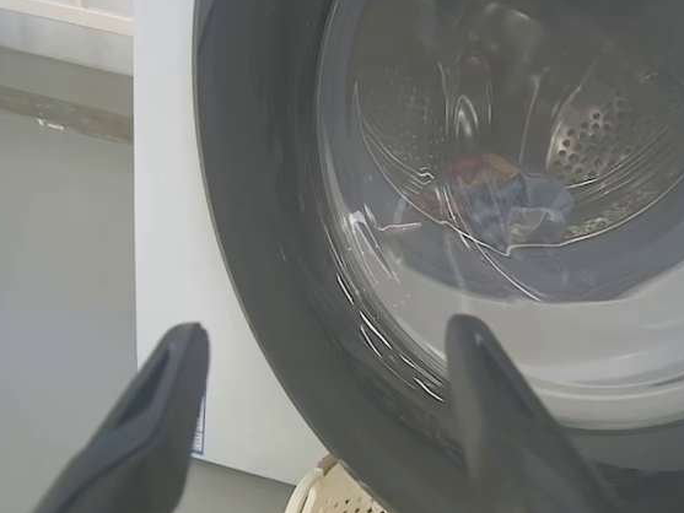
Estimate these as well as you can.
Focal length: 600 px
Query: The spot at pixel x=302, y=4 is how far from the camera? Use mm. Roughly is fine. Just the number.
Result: 376
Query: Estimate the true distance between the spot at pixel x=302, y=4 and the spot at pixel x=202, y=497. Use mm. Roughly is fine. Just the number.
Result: 487
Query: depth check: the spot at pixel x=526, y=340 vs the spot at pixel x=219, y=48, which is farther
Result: spot at pixel x=526, y=340
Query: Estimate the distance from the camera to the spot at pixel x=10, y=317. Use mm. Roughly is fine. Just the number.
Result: 770
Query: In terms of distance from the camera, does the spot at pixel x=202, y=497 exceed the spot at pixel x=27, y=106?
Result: No.
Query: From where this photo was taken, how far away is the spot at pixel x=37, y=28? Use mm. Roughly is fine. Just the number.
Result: 1182
